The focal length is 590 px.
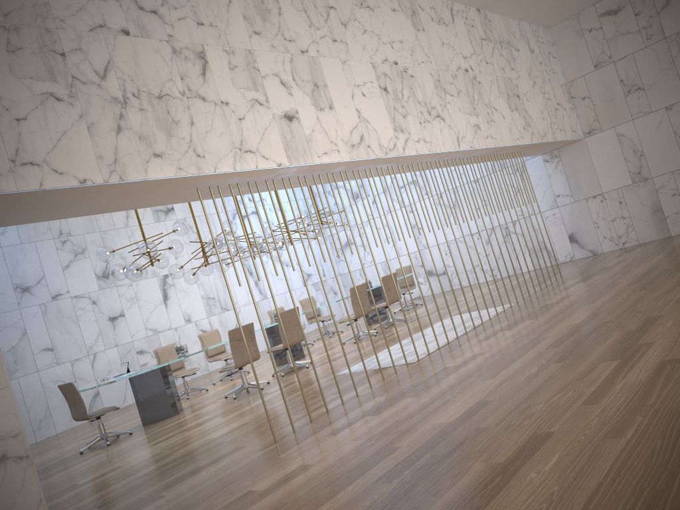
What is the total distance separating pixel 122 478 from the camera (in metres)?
5.90

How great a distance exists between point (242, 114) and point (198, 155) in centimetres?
75

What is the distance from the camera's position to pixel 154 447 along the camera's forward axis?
22.9ft

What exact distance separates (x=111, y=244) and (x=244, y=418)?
24.3 feet

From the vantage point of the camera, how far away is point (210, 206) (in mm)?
15138

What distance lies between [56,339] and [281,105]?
320 inches

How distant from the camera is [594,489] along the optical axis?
2.72m

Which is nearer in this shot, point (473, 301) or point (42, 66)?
point (42, 66)

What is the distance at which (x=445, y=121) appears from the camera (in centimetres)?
850

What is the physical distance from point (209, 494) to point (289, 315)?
204 inches

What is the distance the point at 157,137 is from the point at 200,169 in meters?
0.45

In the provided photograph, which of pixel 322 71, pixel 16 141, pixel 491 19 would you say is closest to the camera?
pixel 16 141

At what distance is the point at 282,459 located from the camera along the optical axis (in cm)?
478

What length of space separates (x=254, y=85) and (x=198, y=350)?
447 centimetres

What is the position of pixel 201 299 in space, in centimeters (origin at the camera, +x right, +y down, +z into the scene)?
(-335, 107, 1426)

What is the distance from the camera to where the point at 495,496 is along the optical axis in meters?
2.96

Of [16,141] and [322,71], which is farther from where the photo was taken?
[322,71]

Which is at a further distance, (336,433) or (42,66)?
(336,433)

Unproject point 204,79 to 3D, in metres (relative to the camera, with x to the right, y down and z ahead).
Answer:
(-1.26, -1.63, 5.46)

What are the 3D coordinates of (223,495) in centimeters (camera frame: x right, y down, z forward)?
(-86, 177, 434)

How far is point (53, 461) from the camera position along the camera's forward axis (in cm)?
821

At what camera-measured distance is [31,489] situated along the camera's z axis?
12.0 ft

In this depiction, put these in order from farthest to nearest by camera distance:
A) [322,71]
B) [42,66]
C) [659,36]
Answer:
[659,36], [322,71], [42,66]
